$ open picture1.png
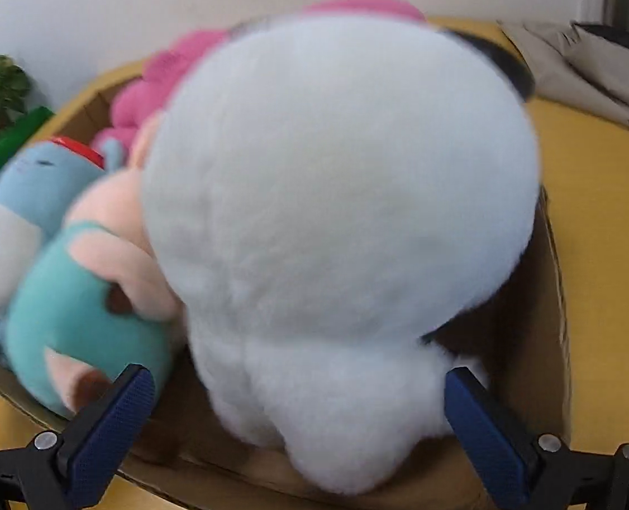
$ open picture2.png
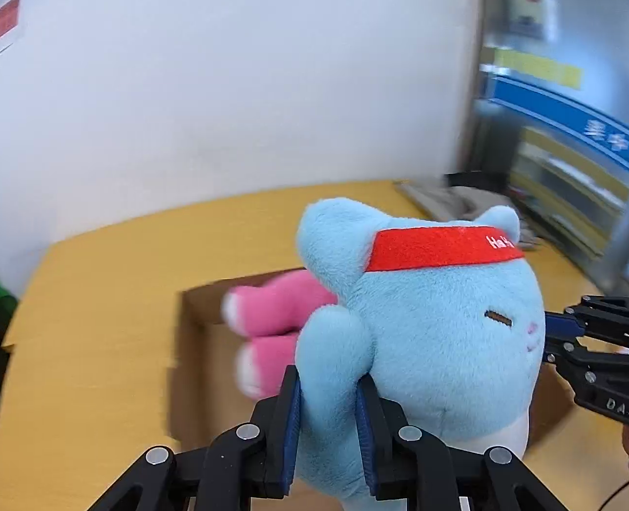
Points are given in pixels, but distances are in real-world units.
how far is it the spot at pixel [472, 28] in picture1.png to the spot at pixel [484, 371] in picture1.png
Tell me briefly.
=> About 26.1 inches apart.
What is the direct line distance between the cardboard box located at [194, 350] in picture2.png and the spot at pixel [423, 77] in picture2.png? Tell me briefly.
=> Best guess: 36.4 inches.
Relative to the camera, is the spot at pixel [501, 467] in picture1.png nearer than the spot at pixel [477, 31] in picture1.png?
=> yep
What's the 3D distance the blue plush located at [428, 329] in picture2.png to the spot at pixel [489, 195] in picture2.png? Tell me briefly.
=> 33.2 inches
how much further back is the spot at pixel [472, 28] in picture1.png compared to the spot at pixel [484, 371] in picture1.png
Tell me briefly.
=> Around 14.4 inches deeper.
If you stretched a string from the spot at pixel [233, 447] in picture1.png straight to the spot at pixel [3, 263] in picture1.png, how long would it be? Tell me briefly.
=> It comes to 8.1 inches.
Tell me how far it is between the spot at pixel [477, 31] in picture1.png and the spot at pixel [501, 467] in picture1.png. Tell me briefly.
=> ~27.8 inches
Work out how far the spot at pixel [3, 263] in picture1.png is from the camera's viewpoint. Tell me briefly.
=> Its depth is about 6.8 inches.
